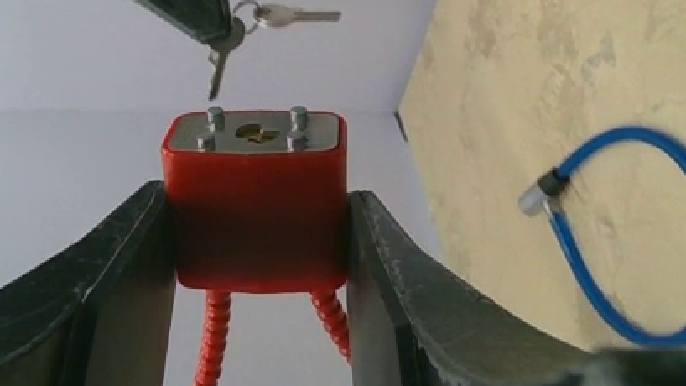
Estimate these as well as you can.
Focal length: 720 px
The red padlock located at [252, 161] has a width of 3.1cm.
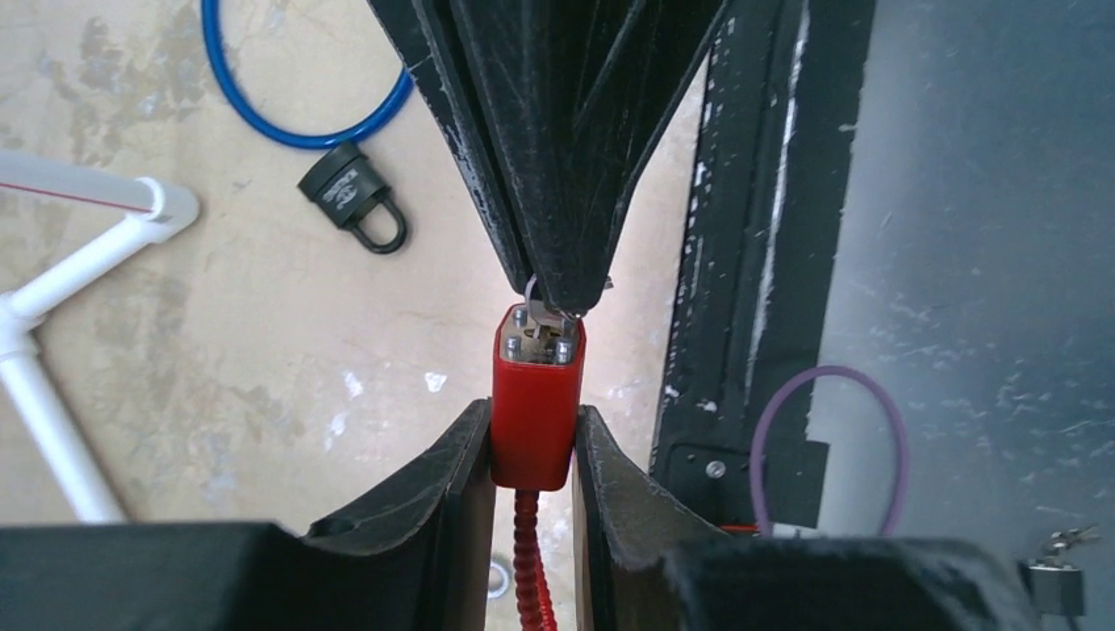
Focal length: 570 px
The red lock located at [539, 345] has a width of 1.8cm.
